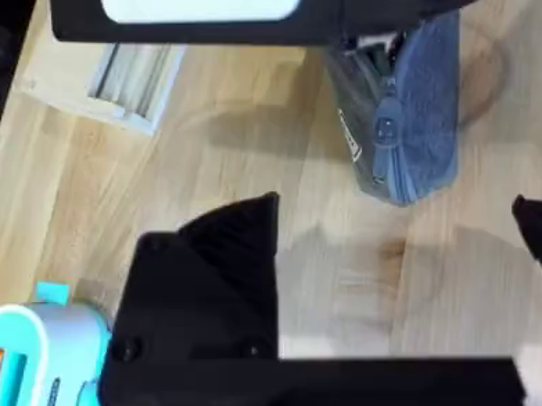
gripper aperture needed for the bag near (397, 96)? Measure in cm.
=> 8.9
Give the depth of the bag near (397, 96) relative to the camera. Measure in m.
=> 0.318
